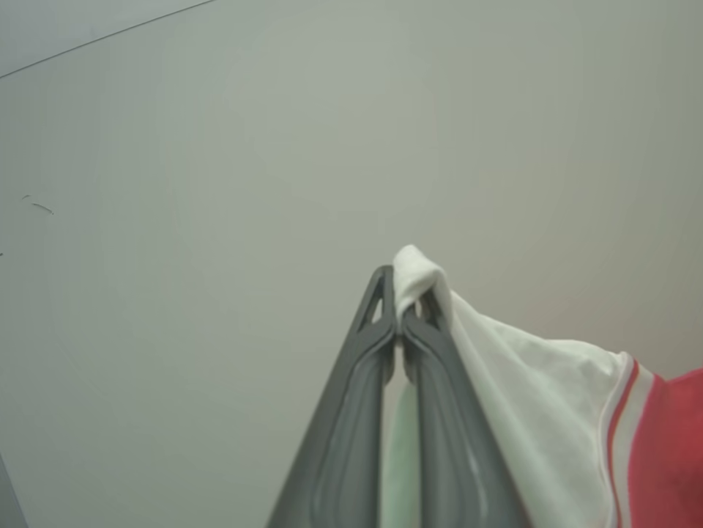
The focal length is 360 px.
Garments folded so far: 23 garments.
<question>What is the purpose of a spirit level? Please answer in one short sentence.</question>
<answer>A spirit level is used to check whether a surface is horizontal or vertical.</answer>
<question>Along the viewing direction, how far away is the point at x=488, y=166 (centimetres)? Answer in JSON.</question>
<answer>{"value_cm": 41.9}</answer>
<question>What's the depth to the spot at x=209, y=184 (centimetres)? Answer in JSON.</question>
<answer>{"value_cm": 43.0}</answer>
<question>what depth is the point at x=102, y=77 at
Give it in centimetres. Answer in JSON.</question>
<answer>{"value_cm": 46.1}</answer>
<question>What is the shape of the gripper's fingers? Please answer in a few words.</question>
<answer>Long and tapered</answer>
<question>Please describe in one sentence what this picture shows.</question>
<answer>A dark grey two-fingered gripper is pinching a piece of white and red fabric in front of a plain, pale surface.</answer>
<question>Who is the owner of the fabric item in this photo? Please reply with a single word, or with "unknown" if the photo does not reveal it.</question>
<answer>Unknown</answer>
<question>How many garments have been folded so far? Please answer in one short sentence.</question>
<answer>So far, 23 garments have been folded.</answer>
